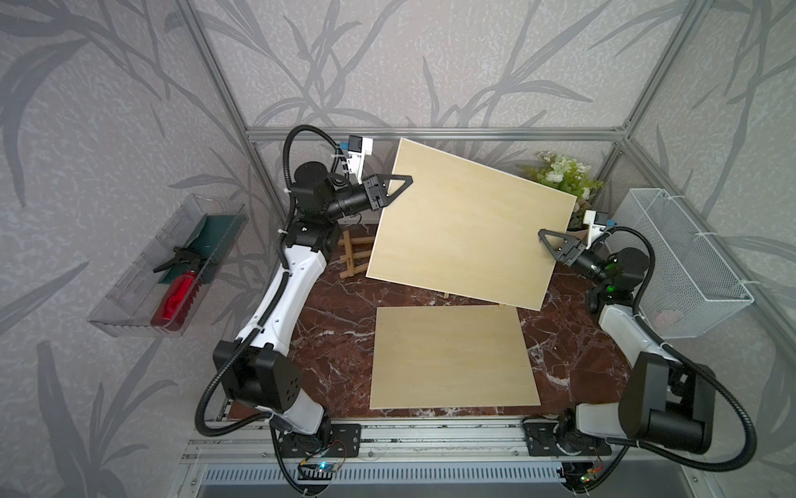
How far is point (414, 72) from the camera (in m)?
0.842
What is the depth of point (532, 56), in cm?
81.7
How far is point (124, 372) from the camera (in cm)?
59.5
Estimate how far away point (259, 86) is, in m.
0.863
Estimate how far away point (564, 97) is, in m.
0.899
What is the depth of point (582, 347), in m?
0.907
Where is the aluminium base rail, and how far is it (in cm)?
(209, 458), 73.7 cm
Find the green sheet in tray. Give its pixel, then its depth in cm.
(217, 239), 68.7 cm
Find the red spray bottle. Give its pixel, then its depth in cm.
(171, 309), 57.0 cm
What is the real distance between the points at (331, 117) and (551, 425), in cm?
105.2
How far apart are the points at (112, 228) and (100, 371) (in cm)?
26.0
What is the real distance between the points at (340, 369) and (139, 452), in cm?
43.3
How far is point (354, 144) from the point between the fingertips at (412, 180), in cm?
13.4
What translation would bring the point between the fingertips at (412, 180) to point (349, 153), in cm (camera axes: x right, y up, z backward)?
-12.0, 4.1, 4.8
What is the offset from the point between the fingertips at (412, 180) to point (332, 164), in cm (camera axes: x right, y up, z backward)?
-15.4, 2.3, 4.0
